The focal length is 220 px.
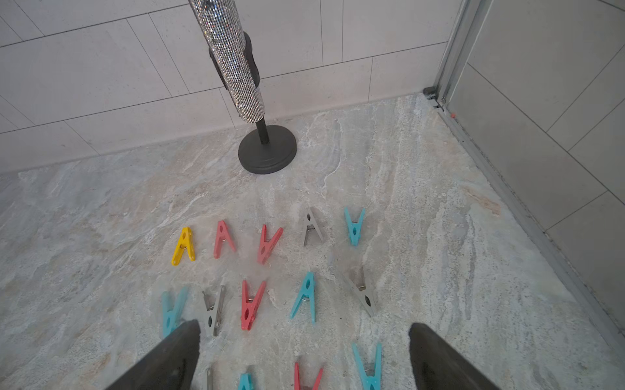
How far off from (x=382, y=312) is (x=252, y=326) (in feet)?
0.51

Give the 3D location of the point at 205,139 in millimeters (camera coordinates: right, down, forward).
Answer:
(-213, -137, 479)

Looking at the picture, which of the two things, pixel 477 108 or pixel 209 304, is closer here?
pixel 209 304

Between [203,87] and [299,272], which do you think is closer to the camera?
[299,272]

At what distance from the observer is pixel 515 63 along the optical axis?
0.33 m

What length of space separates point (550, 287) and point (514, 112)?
249 mm

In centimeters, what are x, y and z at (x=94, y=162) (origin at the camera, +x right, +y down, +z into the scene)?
(-47.0, -9.3, 49.3)

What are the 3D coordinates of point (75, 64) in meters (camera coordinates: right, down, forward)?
(-0.406, -0.239, 0.392)

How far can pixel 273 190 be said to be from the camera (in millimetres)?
372

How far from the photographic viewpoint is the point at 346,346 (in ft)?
0.79

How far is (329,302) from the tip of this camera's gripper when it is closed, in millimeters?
184

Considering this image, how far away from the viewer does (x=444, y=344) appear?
78 mm

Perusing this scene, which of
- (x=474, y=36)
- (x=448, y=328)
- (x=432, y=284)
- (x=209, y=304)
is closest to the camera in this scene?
(x=448, y=328)

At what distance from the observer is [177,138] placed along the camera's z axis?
0.50 meters

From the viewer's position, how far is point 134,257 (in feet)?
1.11

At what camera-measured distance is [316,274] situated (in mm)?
287

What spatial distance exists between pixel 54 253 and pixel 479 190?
26.96 inches

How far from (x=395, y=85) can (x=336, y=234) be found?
35.1 cm

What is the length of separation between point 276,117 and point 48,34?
1.269 feet

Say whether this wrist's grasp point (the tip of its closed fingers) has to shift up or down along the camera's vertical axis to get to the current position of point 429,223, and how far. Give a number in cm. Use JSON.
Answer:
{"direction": "up", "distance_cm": 2.9}

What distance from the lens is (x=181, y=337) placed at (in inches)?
3.21

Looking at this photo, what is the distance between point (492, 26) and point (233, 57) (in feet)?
1.38

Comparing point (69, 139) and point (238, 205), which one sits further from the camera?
point (69, 139)

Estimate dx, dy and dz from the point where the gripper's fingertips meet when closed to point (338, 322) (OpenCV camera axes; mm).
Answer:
(40, 75, 160)

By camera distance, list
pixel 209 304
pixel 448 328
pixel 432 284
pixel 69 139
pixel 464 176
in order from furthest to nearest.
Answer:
pixel 69 139
pixel 464 176
pixel 209 304
pixel 432 284
pixel 448 328

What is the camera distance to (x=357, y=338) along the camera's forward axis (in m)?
0.24

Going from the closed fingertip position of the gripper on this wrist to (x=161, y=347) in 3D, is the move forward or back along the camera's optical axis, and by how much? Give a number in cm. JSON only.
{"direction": "back", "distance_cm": 1.8}
